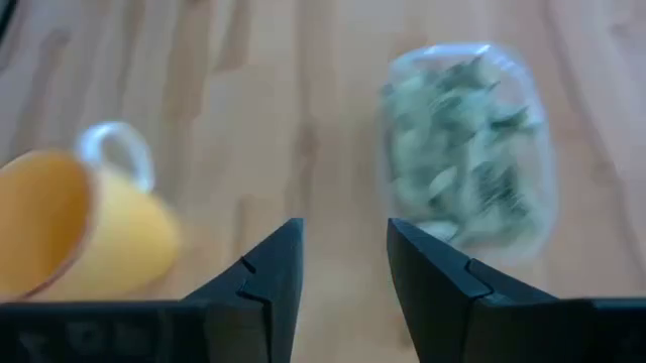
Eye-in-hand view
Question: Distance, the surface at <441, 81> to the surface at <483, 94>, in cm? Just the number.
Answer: 2.8

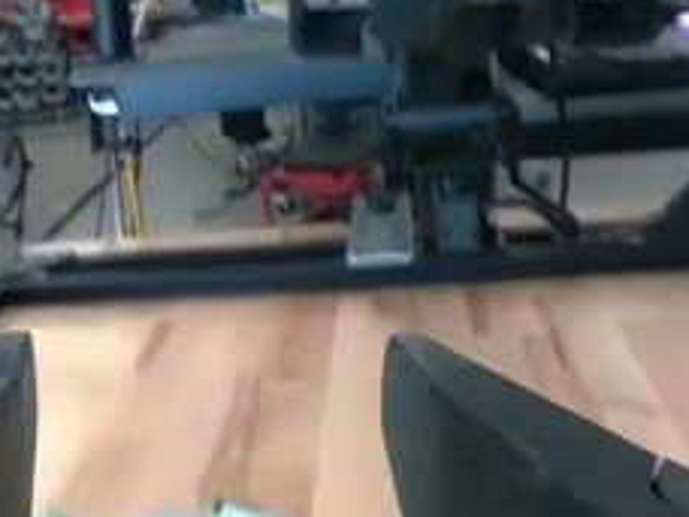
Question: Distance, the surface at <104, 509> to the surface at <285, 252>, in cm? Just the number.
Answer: 29.8

